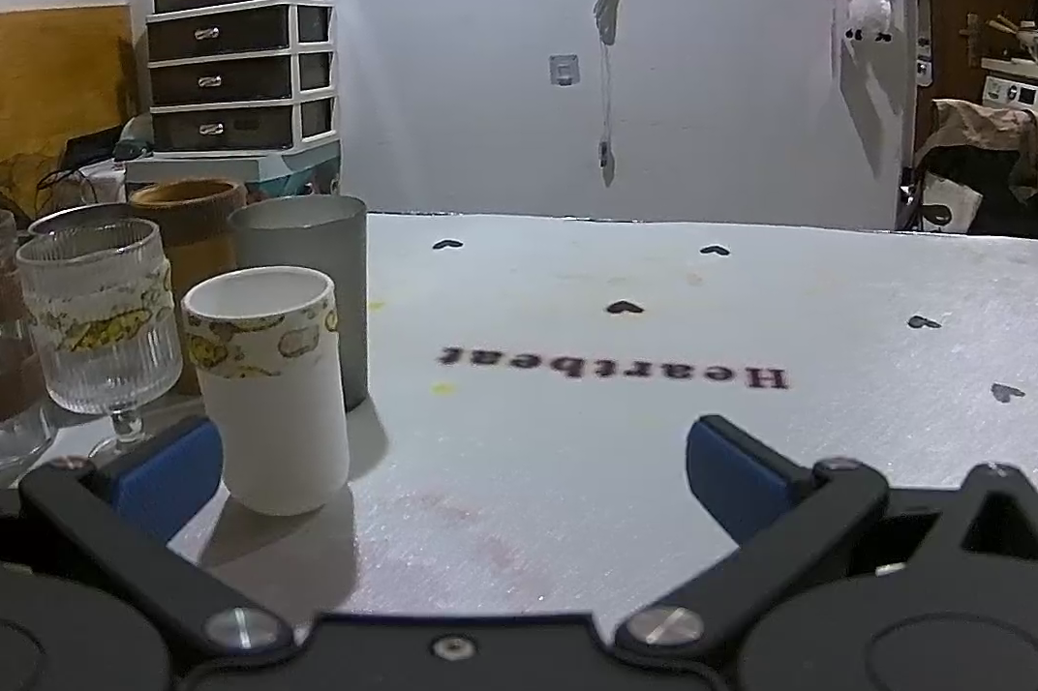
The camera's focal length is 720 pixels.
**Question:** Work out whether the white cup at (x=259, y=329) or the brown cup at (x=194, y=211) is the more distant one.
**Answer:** brown cup

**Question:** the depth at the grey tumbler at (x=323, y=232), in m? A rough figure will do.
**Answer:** 0.35

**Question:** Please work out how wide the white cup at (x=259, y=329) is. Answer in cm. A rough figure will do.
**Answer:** 6

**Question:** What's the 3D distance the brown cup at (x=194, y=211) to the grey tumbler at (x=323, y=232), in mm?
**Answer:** 88

